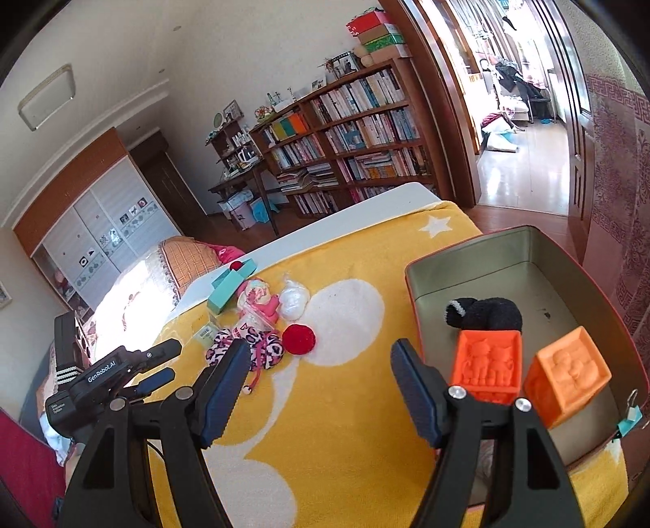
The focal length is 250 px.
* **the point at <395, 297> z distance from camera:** 32cm
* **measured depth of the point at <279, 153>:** 217cm
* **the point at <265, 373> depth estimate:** 32cm
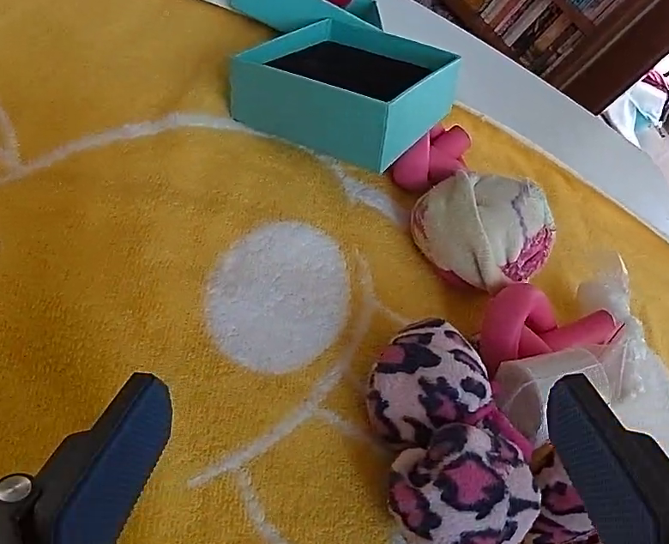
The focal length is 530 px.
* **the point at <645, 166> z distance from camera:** 55cm
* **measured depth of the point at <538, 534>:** 18cm
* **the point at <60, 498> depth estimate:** 7cm
